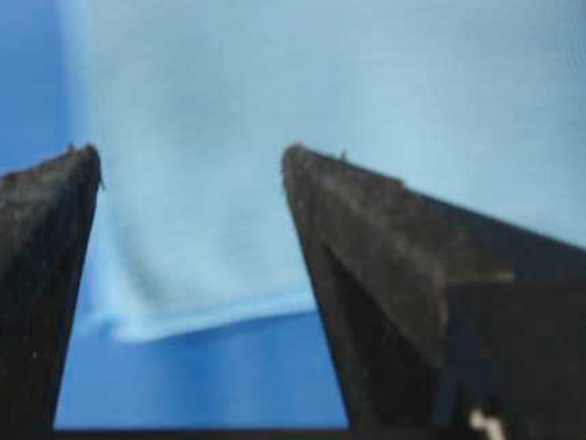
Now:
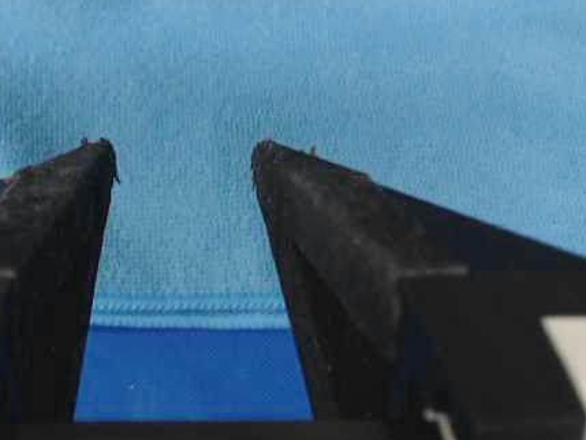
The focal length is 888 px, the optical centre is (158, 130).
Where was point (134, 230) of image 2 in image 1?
[531, 108]
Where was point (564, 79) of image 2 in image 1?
out of view
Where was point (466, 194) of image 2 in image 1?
out of view
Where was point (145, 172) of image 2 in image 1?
[541, 27]
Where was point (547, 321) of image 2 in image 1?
on the gripper
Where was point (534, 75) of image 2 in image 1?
out of view
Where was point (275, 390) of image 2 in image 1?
out of view
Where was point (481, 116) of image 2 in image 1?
out of view
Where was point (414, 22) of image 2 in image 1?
out of view
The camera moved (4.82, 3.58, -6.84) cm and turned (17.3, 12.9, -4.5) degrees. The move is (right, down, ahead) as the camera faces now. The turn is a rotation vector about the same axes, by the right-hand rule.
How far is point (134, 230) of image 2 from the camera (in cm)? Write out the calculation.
In image 1: (531, 108)
Lens distortion: small
Corrected for the turn = (531, 108) rotated by (-17.3, -12.9, 4.5) degrees = (312, 397)
Parallax in x = 312 - 134 = 178 px
Pixels from centre = 312 - 158 = 154 px
Depth = (focal length * move right - pixels from centre * move ahead) / parallax = (888 * 4.82 - 154 * (-6.84)) / 178 = (4280.16 - (-1053.36)) / 178 = 5333.52 / 178 = 30.0 cm
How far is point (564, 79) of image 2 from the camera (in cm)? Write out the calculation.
In image 1: out of view, so can't triangulate
Depth by eye ~ 31.8 cm
